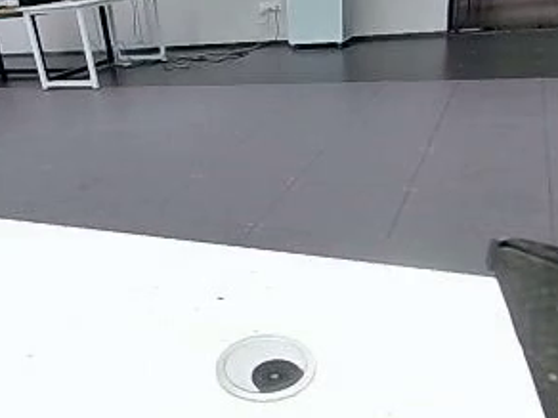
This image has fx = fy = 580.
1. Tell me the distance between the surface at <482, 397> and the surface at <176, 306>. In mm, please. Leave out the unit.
196
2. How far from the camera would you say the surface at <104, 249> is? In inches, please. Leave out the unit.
19.0
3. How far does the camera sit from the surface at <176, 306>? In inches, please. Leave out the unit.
15.5
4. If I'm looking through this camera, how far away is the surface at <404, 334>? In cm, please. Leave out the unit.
35.3
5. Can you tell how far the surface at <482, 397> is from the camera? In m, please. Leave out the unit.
0.303
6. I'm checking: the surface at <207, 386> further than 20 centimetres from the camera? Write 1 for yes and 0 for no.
1
